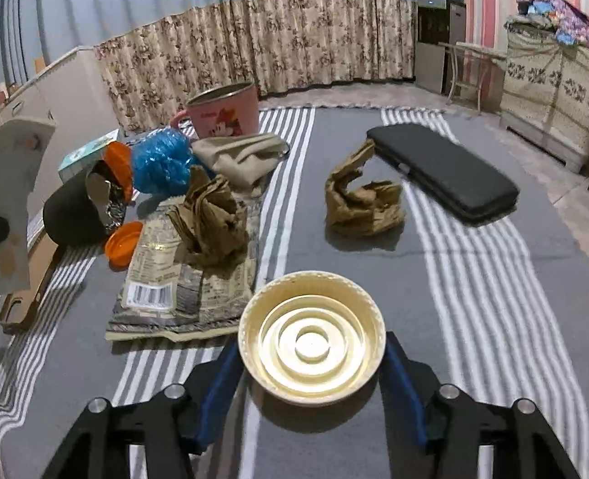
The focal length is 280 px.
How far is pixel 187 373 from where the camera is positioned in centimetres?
12.5

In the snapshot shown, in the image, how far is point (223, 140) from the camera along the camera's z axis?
0.228 metres

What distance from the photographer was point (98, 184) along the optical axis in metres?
0.208

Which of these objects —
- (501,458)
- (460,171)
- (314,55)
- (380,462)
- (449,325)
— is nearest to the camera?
(501,458)

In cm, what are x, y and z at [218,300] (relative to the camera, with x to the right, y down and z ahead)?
(-4.3, 3.4, 15.0)

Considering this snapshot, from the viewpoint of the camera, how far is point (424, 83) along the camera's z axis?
223.7 centimetres

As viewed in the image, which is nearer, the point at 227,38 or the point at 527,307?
the point at 527,307

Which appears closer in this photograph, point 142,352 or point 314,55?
point 142,352

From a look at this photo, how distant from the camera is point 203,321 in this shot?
14.3 centimetres

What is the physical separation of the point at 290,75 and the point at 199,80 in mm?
778

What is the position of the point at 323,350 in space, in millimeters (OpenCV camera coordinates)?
(12, 45, 107)

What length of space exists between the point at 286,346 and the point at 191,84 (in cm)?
231.8

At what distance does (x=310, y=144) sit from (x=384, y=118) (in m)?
0.119

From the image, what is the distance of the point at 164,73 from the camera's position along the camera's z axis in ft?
5.623

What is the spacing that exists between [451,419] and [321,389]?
0.054m

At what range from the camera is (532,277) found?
0.443 ft

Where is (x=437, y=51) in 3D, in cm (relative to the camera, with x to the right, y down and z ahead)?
(126.4, -176.8, 189.3)

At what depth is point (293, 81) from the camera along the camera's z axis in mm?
2197

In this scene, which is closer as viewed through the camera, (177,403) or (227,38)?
(177,403)

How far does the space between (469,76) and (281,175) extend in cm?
264.2

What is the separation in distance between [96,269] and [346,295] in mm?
204

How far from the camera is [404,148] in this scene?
0.776ft

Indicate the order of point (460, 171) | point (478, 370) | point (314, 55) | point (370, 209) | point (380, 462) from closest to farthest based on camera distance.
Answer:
point (380, 462) < point (478, 370) < point (370, 209) < point (460, 171) < point (314, 55)
